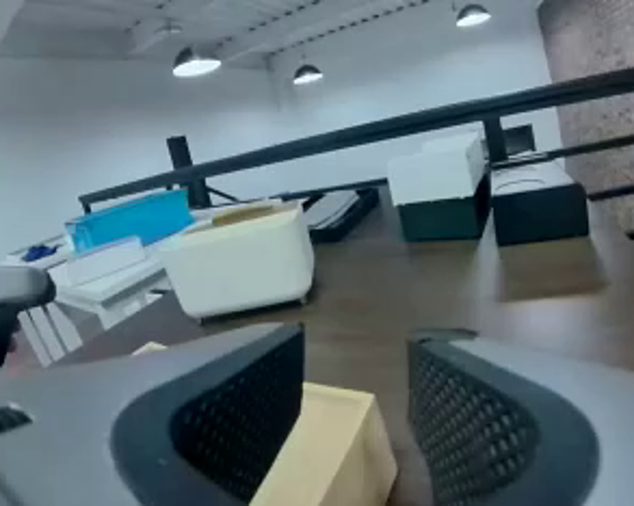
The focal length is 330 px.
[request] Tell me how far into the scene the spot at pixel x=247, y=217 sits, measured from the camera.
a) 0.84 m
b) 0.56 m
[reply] b)
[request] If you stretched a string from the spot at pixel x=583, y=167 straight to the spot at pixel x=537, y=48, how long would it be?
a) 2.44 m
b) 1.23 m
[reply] a)
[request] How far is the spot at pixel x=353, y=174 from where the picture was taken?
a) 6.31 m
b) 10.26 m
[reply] a)
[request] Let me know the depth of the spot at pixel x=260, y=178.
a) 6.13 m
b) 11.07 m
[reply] a)
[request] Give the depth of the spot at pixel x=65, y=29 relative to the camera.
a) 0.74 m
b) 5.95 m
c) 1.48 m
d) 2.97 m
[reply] d)
